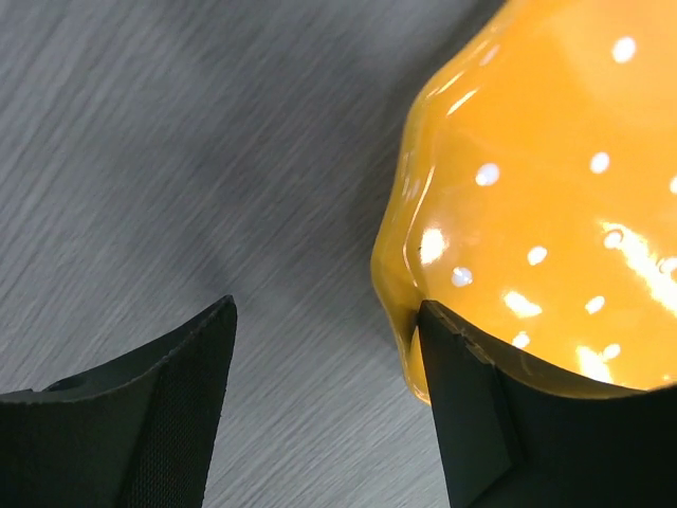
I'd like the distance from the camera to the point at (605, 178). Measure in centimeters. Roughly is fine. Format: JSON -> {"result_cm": 14}
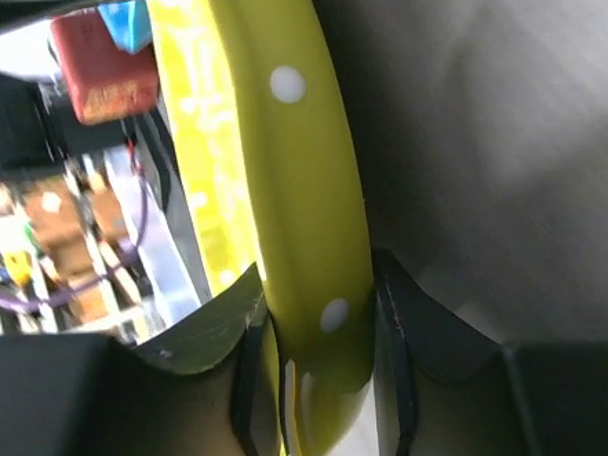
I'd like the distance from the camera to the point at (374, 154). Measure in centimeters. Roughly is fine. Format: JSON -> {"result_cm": 14}
